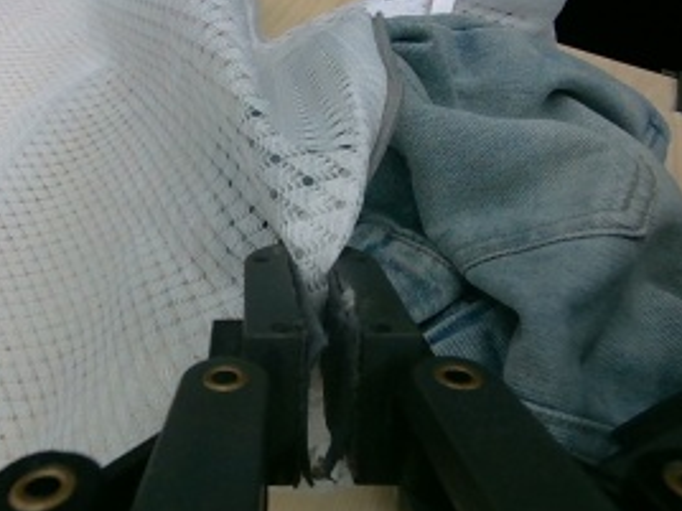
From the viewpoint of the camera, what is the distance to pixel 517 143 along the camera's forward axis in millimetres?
191

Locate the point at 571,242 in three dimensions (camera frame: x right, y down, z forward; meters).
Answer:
(0.071, -0.004, 0.186)

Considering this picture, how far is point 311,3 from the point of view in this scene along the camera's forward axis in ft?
1.30

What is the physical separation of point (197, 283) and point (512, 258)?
10.3 cm

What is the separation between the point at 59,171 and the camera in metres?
0.26

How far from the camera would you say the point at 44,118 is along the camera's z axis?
0.938ft

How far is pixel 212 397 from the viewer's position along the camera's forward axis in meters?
0.07

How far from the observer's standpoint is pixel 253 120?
15.7 centimetres

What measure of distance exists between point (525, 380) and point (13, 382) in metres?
0.19

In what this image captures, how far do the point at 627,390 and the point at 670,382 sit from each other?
1.3cm

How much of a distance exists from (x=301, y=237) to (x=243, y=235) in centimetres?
4.2

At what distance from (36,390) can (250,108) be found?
0.466 feet

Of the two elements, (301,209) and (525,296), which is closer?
(301,209)

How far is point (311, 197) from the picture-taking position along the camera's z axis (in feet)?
0.45

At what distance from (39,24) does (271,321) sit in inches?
13.81

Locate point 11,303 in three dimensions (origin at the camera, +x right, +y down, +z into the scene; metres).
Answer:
(-0.142, 0.021, 0.221)

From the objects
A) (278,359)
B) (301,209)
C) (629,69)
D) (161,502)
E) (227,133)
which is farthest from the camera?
(629,69)

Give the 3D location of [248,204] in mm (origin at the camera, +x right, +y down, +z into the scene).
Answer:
(-28, -15, 162)

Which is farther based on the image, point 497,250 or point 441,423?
point 497,250

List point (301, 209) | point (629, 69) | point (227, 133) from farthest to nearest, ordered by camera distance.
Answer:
point (629, 69), point (227, 133), point (301, 209)

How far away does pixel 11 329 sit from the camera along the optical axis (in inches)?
8.45

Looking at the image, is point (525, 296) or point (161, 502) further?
point (525, 296)

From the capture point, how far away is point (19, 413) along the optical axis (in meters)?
0.20
